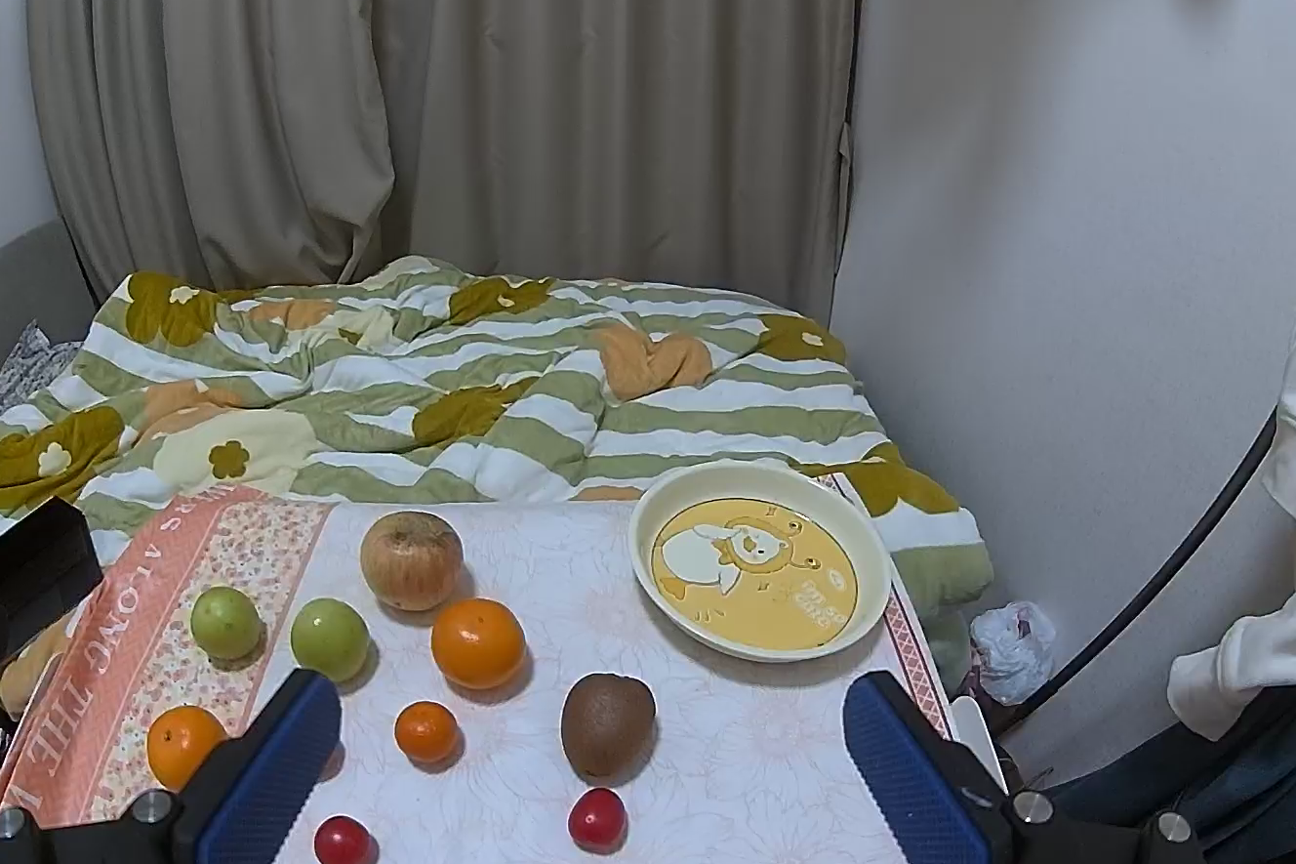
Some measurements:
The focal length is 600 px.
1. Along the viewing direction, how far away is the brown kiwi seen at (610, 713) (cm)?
32.1cm
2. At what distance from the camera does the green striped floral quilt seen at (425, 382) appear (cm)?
98.5cm
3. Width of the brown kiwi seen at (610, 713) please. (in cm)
5.1cm
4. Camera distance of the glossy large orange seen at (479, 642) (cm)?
34.8cm
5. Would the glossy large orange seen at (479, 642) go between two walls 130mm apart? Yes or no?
yes
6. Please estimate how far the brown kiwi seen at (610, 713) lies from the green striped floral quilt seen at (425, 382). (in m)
0.796m
